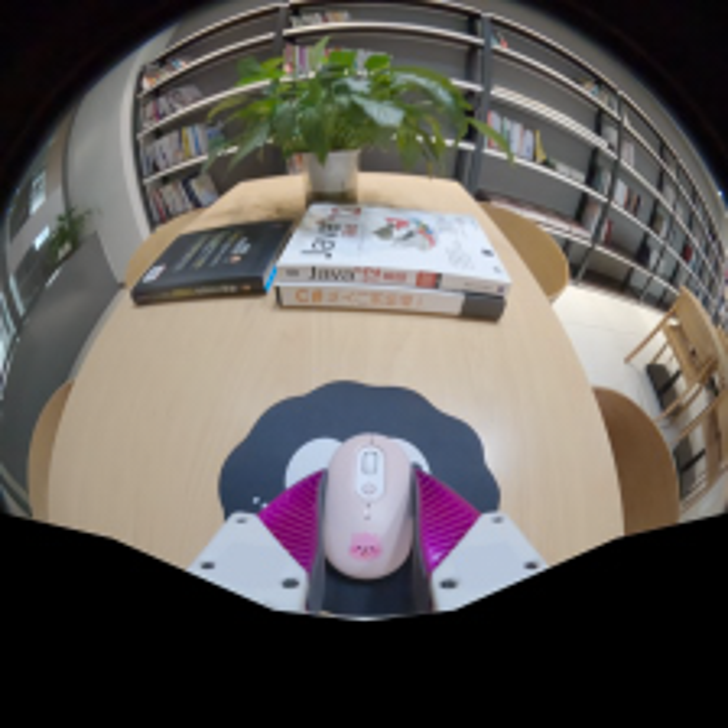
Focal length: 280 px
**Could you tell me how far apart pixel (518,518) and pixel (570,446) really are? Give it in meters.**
About 0.097m

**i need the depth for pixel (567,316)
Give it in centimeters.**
About 152.2cm

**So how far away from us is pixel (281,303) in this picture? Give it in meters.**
About 0.317m

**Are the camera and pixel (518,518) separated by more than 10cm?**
Yes

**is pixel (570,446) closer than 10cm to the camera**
No

